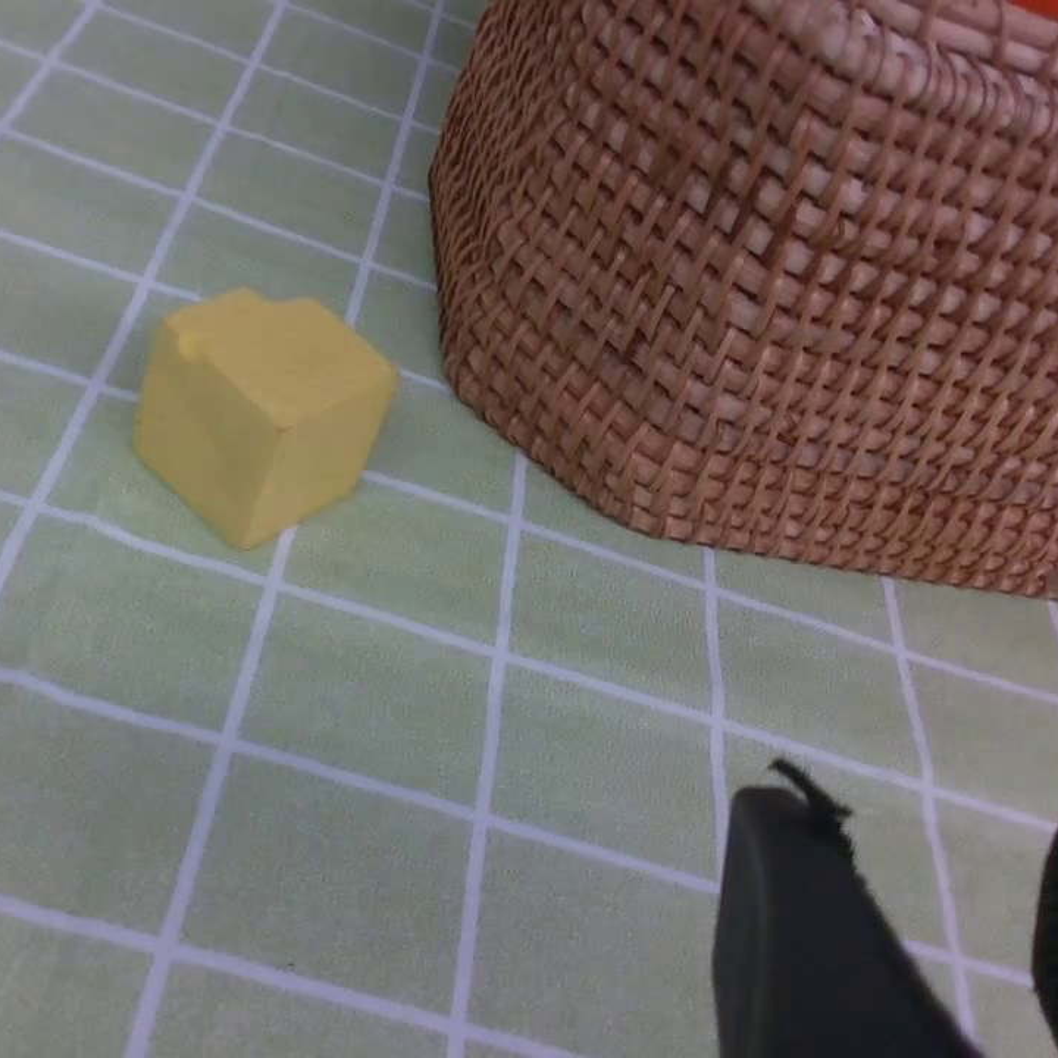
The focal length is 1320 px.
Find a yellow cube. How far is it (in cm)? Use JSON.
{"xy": [268, 391], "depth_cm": 24.6}
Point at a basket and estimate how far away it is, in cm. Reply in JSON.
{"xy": [894, 259], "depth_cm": 25.6}
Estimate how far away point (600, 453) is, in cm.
29.9
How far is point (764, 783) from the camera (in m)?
0.270
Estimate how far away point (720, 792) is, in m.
0.265
